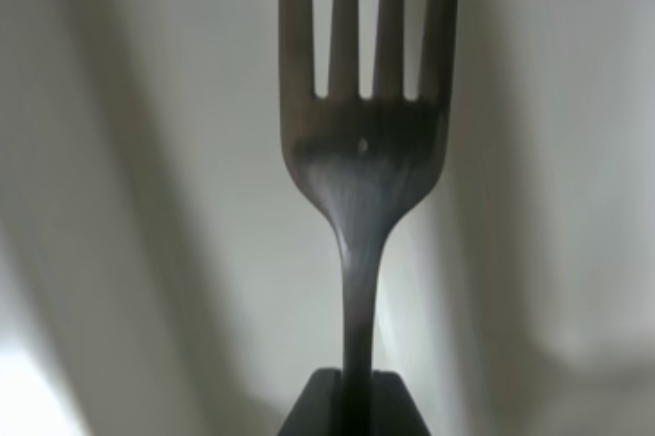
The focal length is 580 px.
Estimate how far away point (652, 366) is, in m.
0.21
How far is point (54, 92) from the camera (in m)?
0.17
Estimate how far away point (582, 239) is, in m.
0.20
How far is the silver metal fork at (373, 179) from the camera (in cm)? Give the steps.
Physical span ≈ 2.1 cm
Edge pixels: (294, 178), (435, 181)
Span in pixels = √((435 - 294)² + (181 - 178)²) = 141 px
Distance from the camera = focal length · physical span / span in pixels = 580 · 2.1 / 141 = 8.6 cm
